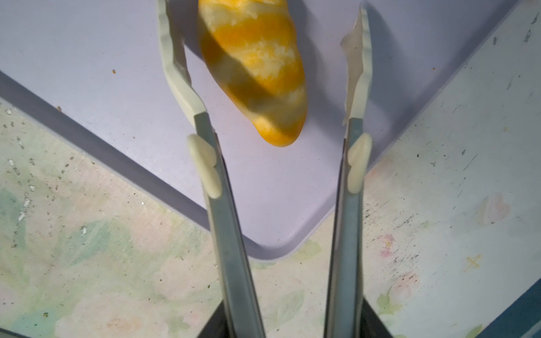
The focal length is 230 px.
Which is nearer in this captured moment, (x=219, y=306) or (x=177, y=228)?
(x=219, y=306)

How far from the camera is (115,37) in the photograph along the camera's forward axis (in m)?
0.157

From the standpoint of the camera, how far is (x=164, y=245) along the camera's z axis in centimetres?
21.0

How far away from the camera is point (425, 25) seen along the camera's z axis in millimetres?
170

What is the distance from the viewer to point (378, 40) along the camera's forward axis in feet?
0.560

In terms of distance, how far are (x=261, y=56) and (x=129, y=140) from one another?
0.115 m

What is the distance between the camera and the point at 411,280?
0.254m

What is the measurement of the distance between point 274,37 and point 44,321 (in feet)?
0.983

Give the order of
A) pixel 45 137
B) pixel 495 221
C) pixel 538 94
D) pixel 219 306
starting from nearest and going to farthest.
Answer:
pixel 219 306, pixel 45 137, pixel 538 94, pixel 495 221

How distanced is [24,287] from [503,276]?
1.682 ft

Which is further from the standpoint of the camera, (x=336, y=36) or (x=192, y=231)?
(x=192, y=231)

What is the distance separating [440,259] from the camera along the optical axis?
0.248 metres

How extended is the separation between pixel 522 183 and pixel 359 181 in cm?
28.5

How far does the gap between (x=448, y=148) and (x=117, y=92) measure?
0.279 metres

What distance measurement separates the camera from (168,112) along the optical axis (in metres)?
0.174

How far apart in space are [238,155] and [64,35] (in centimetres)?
12.6

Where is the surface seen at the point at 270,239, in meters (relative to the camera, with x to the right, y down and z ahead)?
(0.001, 0.062, 0.215)

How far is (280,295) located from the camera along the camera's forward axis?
240mm

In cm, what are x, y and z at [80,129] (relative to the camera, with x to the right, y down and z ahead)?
(-13.0, -2.5, 17.2)

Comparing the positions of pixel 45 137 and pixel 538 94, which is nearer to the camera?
pixel 45 137

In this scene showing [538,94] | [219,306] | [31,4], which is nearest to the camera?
[219,306]

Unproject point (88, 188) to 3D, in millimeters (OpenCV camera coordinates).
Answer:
(-139, 14, 190)

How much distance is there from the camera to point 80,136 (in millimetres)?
171
